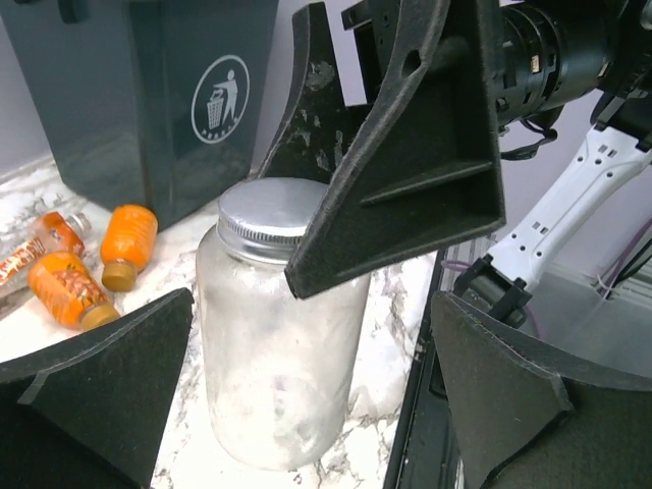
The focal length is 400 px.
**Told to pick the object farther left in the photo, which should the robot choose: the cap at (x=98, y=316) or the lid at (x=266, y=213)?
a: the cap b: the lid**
a: the cap

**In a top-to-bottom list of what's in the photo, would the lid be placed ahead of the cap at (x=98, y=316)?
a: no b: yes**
b: yes

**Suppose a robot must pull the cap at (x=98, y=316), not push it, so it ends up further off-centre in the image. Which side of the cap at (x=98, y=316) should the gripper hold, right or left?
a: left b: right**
a: left

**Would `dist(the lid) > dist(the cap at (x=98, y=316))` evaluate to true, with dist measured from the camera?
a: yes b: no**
b: no

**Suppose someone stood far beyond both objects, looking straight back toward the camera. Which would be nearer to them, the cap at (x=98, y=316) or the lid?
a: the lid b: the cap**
b: the cap

